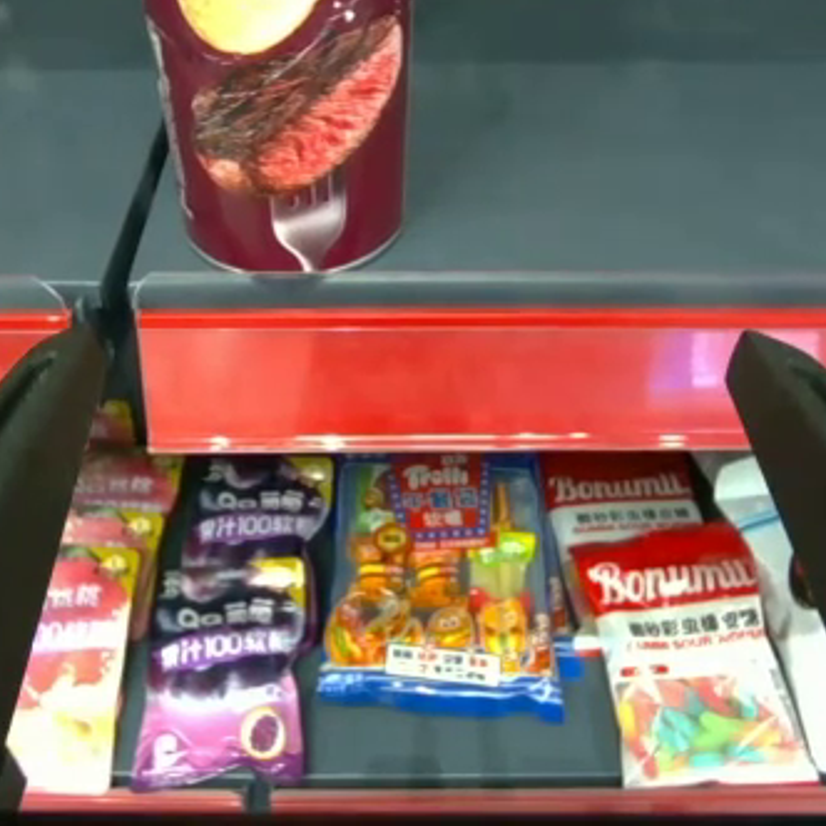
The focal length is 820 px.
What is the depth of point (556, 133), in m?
0.29
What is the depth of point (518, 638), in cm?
57.7
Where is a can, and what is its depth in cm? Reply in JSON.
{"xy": [274, 3], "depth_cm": 17.5}
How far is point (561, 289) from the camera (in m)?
0.23
